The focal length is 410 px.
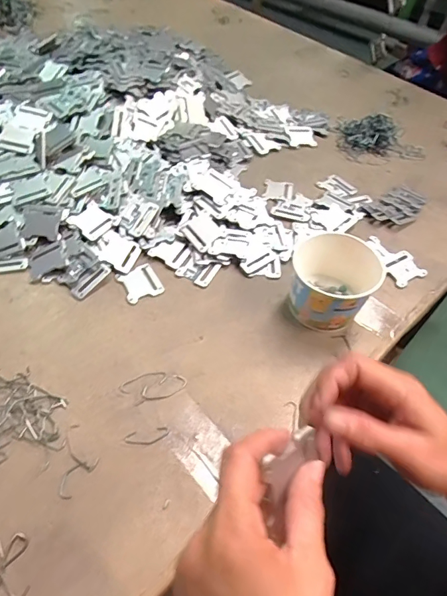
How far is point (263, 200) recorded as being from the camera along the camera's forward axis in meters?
0.59

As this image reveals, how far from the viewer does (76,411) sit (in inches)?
15.44

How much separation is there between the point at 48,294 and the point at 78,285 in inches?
1.41

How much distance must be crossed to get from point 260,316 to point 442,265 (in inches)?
10.47

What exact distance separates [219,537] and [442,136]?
809 millimetres

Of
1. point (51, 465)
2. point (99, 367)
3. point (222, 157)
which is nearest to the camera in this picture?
point (51, 465)

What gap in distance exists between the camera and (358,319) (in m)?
0.48

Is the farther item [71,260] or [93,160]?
[93,160]

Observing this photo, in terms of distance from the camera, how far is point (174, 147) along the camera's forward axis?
1.916 ft

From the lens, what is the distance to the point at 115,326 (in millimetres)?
456

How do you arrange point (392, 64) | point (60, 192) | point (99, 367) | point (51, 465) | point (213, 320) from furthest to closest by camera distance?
1. point (392, 64)
2. point (60, 192)
3. point (213, 320)
4. point (99, 367)
5. point (51, 465)

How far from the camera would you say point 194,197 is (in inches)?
21.63

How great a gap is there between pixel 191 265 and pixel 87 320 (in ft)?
0.46

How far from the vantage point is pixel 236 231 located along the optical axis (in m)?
0.53

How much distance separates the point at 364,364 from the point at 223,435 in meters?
0.17

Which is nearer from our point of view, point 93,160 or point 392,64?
point 93,160

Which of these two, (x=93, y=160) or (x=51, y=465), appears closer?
(x=51, y=465)

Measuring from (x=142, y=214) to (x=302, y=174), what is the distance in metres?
0.28

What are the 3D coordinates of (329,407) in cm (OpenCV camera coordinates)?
(6.5, 6.7, 25.5)

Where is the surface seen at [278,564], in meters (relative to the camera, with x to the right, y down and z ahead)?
(0.024, 0.113, 0.175)

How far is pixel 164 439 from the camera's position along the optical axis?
383 mm

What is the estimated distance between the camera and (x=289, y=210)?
58.9cm

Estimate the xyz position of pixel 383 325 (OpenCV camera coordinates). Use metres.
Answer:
(0.186, 0.032, 0.482)
